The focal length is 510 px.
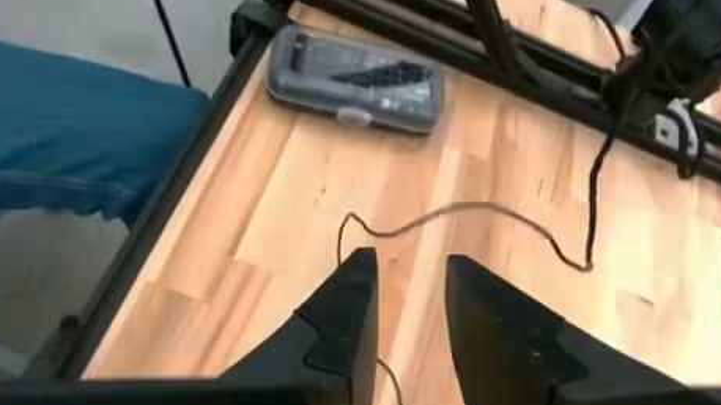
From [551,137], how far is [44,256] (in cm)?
95.7

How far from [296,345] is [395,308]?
328mm

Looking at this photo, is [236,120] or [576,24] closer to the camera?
[236,120]

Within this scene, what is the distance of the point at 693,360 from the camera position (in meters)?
0.43

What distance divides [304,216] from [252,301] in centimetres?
7.7

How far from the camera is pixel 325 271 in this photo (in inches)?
15.12

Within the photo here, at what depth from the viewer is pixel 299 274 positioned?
0.38 meters

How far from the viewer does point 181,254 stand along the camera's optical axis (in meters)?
0.36

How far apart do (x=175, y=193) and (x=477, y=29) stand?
0.31 m

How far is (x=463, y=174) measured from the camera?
1.504ft

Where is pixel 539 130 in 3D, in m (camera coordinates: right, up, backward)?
(0.180, 0.073, -0.508)

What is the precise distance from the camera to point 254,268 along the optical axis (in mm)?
371

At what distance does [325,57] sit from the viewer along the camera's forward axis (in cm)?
43.7

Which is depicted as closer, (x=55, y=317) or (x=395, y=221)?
(x=395, y=221)

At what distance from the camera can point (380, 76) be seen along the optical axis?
445 mm

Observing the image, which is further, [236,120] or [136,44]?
[136,44]

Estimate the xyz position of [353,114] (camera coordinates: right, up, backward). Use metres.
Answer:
(-0.006, 0.075, -0.429)

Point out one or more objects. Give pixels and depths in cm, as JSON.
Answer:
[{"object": "grey flat case", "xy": [356, 78], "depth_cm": 43.7}]
